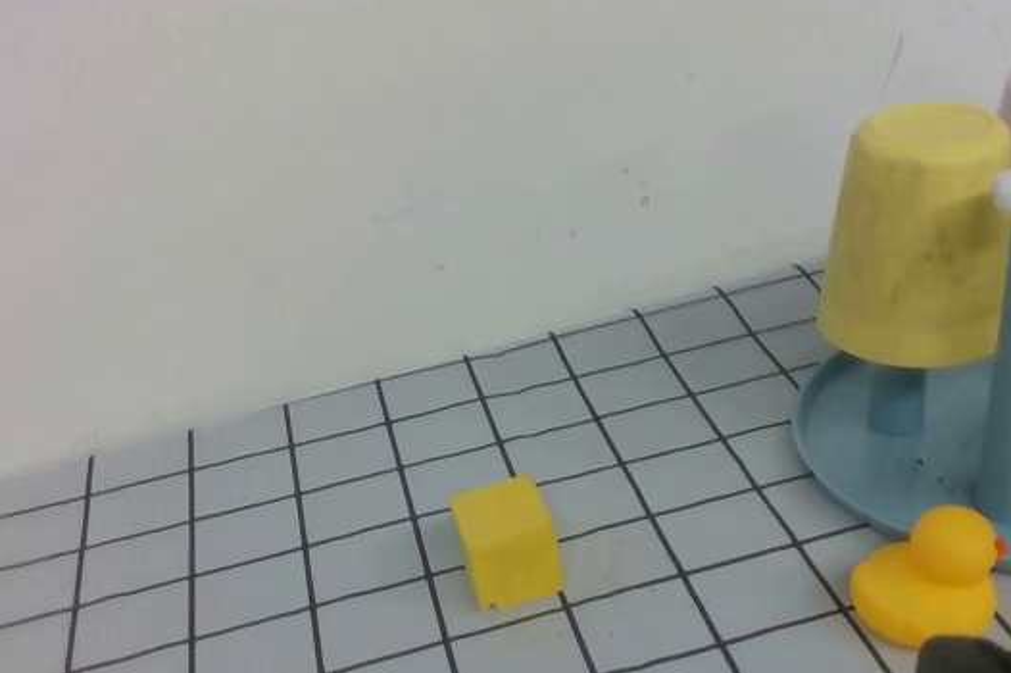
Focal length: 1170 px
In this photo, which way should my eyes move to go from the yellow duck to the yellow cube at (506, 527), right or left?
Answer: left
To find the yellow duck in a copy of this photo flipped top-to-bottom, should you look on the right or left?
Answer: right
